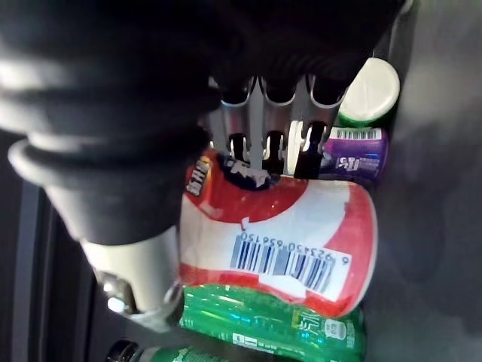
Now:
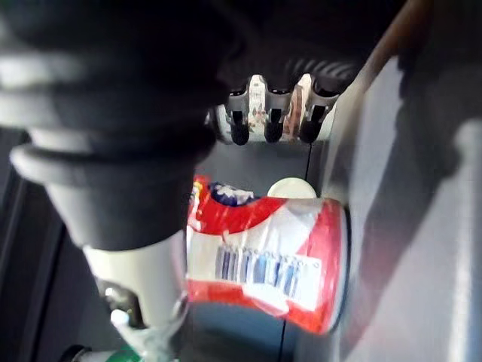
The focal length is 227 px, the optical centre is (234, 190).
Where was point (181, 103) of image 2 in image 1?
on the gripper
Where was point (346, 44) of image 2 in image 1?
on the gripper
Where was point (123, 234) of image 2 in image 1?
on the gripper
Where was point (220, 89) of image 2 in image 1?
on the gripper
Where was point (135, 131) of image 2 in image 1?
on the gripper
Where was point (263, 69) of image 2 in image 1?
on the gripper
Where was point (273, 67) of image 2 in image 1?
on the gripper
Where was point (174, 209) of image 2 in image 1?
on the gripper
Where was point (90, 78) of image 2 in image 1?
on the gripper
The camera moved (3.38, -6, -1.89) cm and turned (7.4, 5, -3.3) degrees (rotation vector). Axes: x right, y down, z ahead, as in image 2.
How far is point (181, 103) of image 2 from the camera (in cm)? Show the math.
Match in image 1: it moves with the camera, so can't triangulate
Depth: about 5.0 cm
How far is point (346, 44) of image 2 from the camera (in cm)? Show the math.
Match in image 1: it moves with the camera, so can't triangulate
Depth: about 7.2 cm
